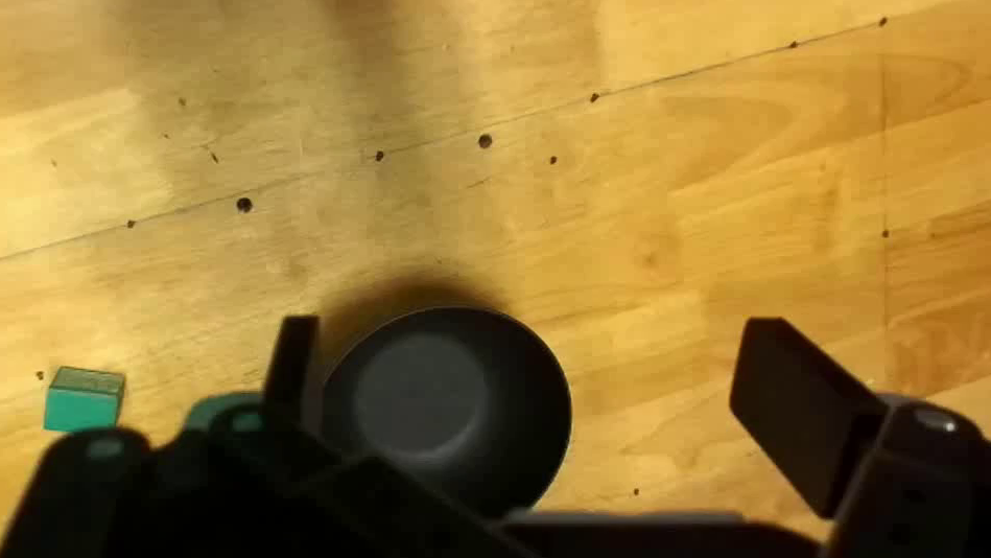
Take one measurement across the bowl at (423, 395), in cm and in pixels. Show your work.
Physical span: about 15.7 cm
Edge pixels: (351, 349), (567, 449)
Apparent span = sqrt((567 - 351)^2 + (449 - 349)^2) = 238 px
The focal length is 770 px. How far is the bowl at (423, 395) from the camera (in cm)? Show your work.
Depth = focal length * physical span / apparent span = 770 * 15.7 / 238 = 50.8 cm
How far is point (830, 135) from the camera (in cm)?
52.5
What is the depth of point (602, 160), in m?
0.502
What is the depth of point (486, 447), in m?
0.534
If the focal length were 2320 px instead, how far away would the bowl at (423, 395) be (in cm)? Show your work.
Depth = focal length * physical span / apparent span = 2320 * 15.7 / 238 = 153.0 cm
